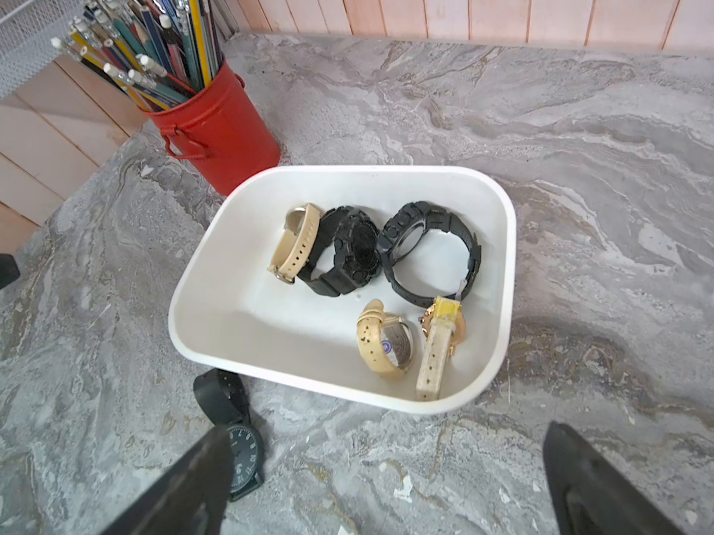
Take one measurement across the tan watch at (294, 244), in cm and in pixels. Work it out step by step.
Real size ~ 7.1 cm
Opposite edges: (282, 280), (308, 203)
Size in the image = sqrt((308 - 282)**2 + (280 - 203)**2) = 81 px
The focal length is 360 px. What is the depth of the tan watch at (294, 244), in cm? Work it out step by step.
Distance from the camera = focal length * real size / size in the image = 360 * 7.1 / 81 = 31.6 cm
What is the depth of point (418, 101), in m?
0.44
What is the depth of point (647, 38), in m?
0.38
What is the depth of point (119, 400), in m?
0.33
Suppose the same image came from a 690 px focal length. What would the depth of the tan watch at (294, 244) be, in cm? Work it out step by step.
Distance from the camera = focal length * real size / size in the image = 690 * 7.1 / 81 = 60.5 cm
